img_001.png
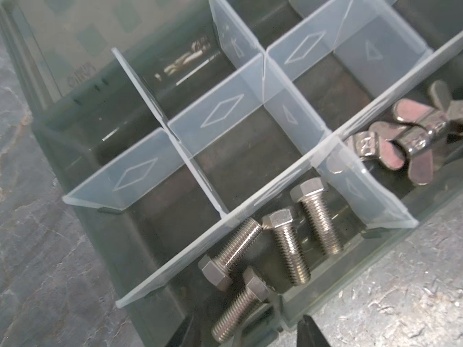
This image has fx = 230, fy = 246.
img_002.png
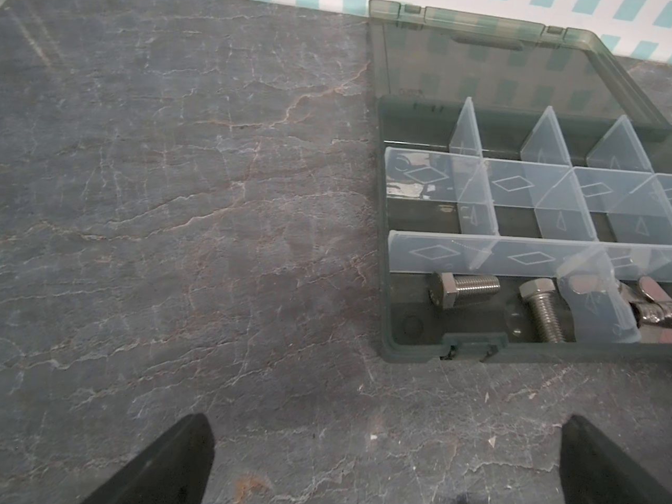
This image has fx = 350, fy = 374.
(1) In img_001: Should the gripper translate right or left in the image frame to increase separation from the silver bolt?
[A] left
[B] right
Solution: [A] left
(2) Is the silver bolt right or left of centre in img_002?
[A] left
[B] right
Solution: [B] right
